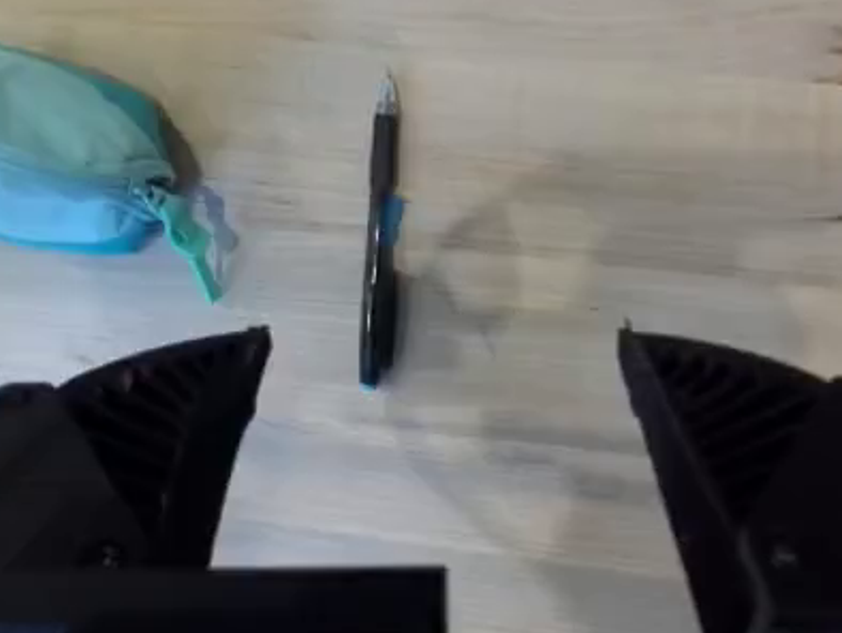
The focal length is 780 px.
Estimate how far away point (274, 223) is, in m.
0.38
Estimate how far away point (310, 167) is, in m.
0.38
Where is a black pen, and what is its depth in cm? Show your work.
Position in the image: (381, 236)
Endpoints: (377, 386), (388, 74)
Size in the image = √((388 - 377)² + (386 - 74)²) = 312 px
Actual size ≈ 14.7 cm
Distance = focal length × actual size / size in the image = 780 × 14.7 / 312 = 36.8 cm
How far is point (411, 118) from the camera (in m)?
0.37
